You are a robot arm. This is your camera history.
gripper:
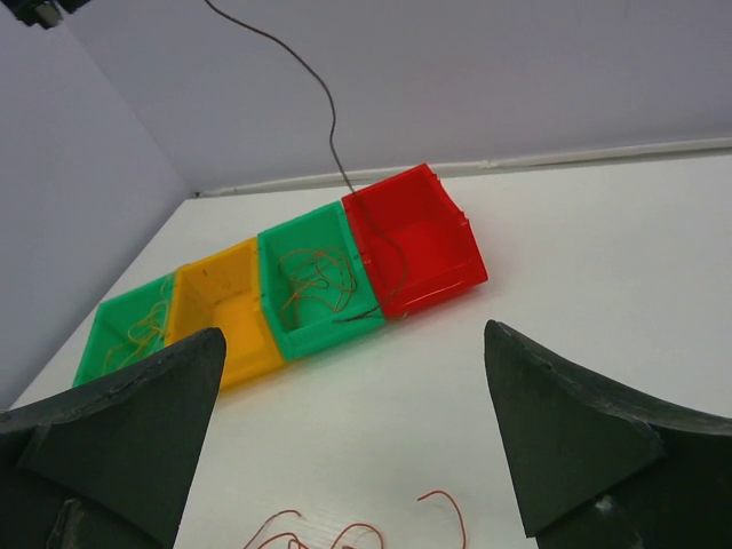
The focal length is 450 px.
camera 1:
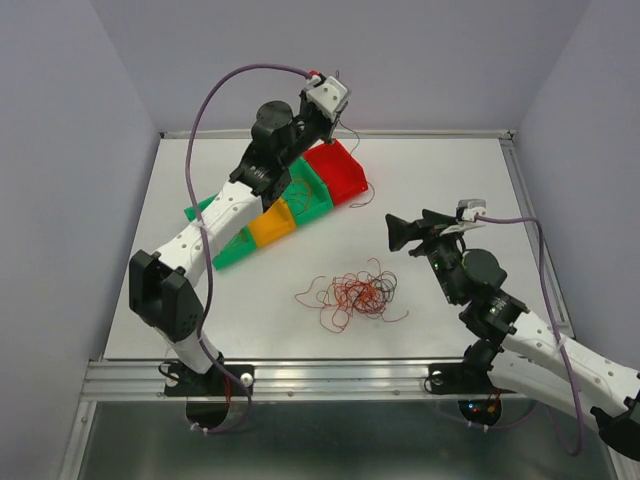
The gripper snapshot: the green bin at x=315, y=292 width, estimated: 11.9 cm
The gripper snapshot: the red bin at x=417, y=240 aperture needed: 12.0 cm
